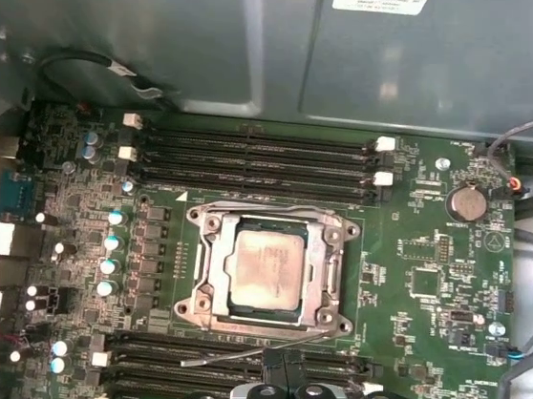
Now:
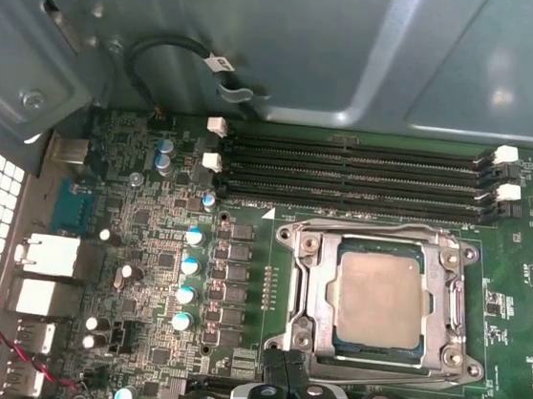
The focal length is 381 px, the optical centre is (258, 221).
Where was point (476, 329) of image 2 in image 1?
[351, 294]
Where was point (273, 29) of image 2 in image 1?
[158, 44]
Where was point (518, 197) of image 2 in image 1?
[390, 183]
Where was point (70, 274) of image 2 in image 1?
[7, 253]
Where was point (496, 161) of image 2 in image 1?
[378, 149]
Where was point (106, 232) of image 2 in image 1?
[41, 215]
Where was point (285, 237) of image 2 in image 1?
[194, 216]
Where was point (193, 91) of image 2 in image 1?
[110, 89]
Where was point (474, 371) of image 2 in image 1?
[346, 328]
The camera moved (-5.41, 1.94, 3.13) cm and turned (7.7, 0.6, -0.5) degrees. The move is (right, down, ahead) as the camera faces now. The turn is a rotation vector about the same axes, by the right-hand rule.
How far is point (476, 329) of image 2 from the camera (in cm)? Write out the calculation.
Same point in image 1: (351, 294)
Lens distortion: small
With the camera's turn undone = (351, 294) rotated by (-7.7, -0.6, 0.5) degrees = (349, 349)
Parallax in x = 349 - 476 = -127 px
Pixels from centre = 349 - 258 = 91 px
Depth = (focal length * move right - pixels from centre * move ahead) / parallax = (381 * (-5.41) - 91 * 3.13) / (-127) = (-2061.21 - 284.83) / (-127) = -2346.04 / (-127) = 18.5 cm
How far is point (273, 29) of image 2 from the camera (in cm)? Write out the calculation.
Same point in image 1: (158, 44)
Lens distortion: small
With the camera's turn undone = (158, 44) rotated by (-7.7, -0.6, 0.5) degrees = (160, 102)
Parallax in x = 160 - 273 = -113 px
Pixels from centre = 160 - 258 = -98 px
Depth = (focal length * move right - pixels from centre * move ahead) / parallax = (381 * (-5.41) - (-98) * 3.13) / (-113) = (-2061.21 - (-306.74)) / (-113) = -1754.47 / (-113) = 15.5 cm
